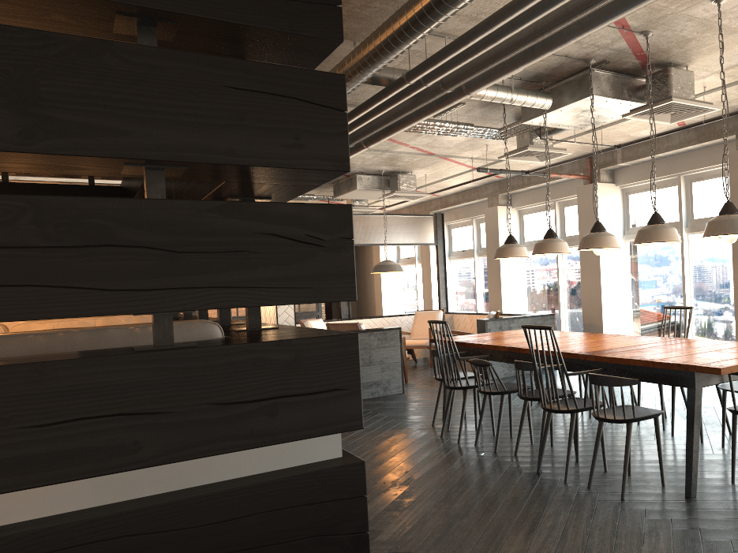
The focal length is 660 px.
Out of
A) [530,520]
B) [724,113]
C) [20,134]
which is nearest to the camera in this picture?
[20,134]

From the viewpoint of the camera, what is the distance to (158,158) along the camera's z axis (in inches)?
74.7

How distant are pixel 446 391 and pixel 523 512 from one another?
2.82m

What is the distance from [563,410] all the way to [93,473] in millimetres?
2987

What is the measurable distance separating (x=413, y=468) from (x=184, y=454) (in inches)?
126

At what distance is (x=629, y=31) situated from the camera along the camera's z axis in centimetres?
447

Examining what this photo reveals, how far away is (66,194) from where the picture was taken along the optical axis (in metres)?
6.68

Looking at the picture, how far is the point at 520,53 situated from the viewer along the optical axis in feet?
13.4

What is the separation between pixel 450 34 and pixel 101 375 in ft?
12.1

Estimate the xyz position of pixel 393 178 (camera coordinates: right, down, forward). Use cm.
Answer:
(39, -152, 1053)

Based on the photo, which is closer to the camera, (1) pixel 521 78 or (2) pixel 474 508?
(2) pixel 474 508

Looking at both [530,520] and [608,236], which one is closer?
[530,520]

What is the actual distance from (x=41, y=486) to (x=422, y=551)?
2026 mm

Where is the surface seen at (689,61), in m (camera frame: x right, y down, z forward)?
(2.59, -1.81, 5.00)

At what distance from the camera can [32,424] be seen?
179cm

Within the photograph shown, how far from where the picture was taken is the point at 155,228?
74.5 inches

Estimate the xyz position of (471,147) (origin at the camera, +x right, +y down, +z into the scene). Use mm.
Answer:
(1305, -1688, 8566)

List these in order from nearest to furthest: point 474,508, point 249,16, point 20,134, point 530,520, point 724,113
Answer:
point 20,134, point 249,16, point 530,520, point 474,508, point 724,113

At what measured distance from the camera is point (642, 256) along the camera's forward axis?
872 centimetres

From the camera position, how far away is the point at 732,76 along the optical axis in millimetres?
5331

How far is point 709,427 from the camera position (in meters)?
4.99

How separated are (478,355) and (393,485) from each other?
5.72ft
